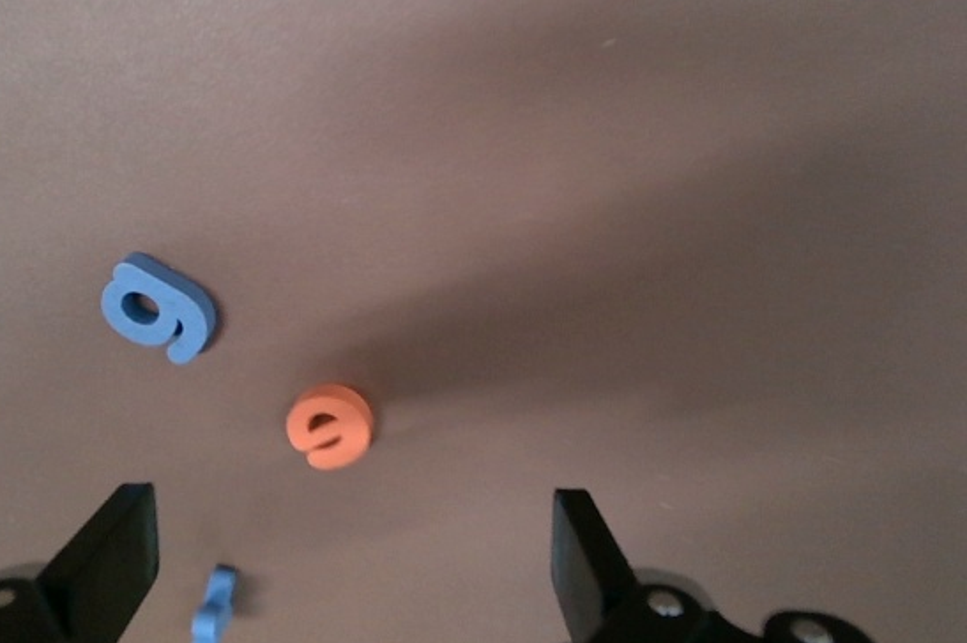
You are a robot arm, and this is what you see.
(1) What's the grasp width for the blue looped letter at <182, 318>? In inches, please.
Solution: 1.3
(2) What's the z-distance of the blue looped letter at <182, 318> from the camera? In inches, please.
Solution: 7.9
